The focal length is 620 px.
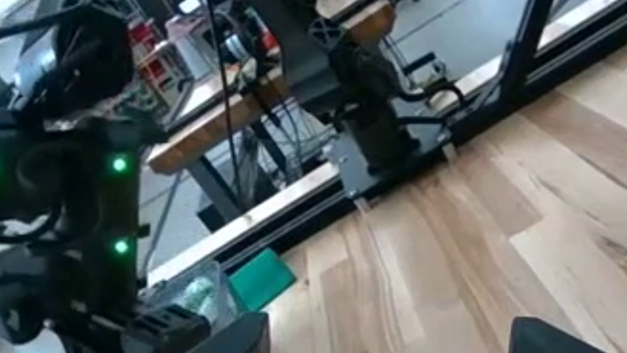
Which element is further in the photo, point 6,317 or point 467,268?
point 467,268

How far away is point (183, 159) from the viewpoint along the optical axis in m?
1.727

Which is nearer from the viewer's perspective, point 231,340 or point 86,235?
point 231,340

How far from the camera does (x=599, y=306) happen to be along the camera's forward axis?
365mm

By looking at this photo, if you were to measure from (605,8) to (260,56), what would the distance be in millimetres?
1151

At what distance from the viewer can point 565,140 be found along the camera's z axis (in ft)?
1.819

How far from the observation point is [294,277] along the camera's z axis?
631 millimetres

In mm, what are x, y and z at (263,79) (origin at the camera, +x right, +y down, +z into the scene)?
(-131, -257, 1710)

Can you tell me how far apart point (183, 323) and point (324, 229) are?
30.3 cm

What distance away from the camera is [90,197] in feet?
1.288

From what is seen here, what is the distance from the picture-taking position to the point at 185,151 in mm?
1722

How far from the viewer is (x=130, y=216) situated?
0.410 m

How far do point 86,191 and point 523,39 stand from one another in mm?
452

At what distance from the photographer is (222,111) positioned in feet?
5.688

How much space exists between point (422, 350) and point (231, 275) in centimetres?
30.1

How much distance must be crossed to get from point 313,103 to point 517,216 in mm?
241

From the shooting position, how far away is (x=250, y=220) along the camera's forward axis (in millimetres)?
818

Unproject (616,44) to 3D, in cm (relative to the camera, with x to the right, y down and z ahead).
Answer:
(31.5, -13.6, 64.3)

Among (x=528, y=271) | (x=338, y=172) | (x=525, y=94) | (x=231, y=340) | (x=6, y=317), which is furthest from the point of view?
(x=338, y=172)

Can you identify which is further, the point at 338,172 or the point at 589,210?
the point at 338,172

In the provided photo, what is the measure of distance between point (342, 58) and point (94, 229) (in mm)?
318

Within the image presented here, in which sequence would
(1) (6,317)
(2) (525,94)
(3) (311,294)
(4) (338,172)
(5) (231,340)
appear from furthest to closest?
(4) (338,172)
(2) (525,94)
(3) (311,294)
(1) (6,317)
(5) (231,340)

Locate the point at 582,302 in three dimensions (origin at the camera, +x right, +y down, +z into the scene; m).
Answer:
(0.170, 0.079, 0.376)
